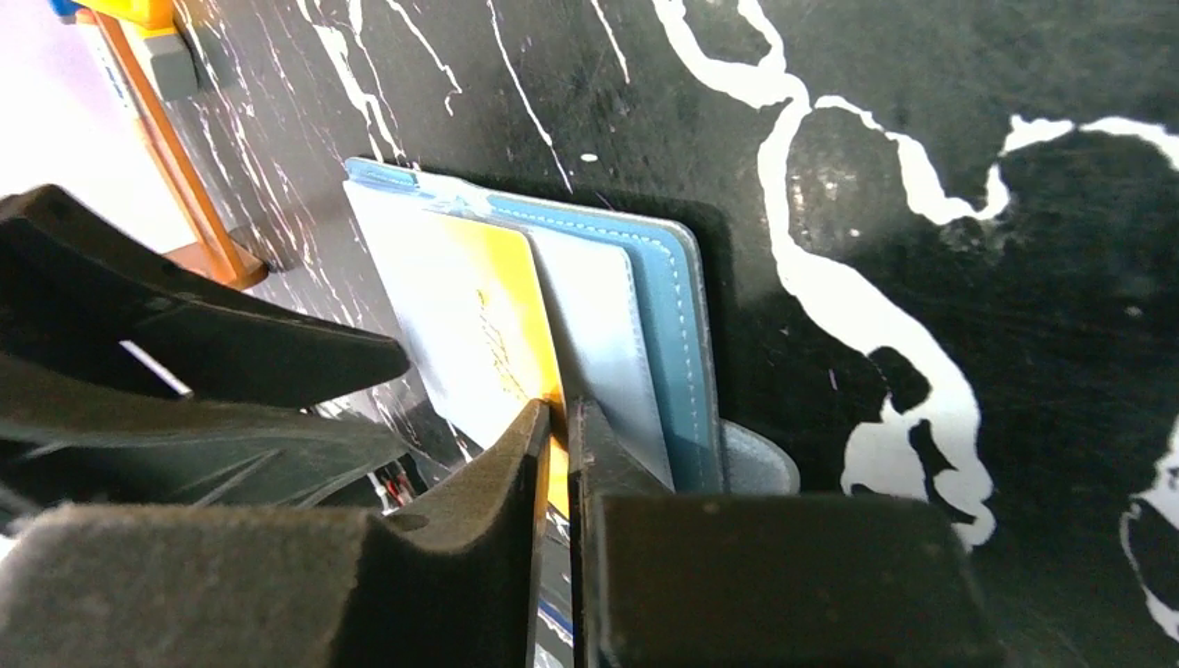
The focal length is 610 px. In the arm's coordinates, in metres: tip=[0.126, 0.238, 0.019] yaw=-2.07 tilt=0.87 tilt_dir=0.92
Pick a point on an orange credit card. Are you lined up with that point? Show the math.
Orange credit card: at (505, 320)
Going straight down, the gripper lands at: (590, 391)
Error right in the image ≈ -0.022 m
Error up in the image ≈ 0.014 m
Image right, in the arm's axes = (cos(yaw), sin(yaw)) = (cos(-2.07), sin(-2.07)) = (-0.479, -0.878)
Image up, in the arm's axes = (-sin(yaw), cos(yaw)) = (0.878, -0.479)
Move = error right · image right + error up · image up = -0.022 · (-0.479, -0.878) + 0.014 · (0.878, -0.479) = (0.023, 0.013) m
New position = tip + move = (0.126, 0.238) + (0.023, 0.013) = (0.149, 0.251) m
Distance to move = √(0.023² + 0.013²) = 0.026 m
Lined up (within 0.02 m)? 0.026 ≥ 0.02, so no
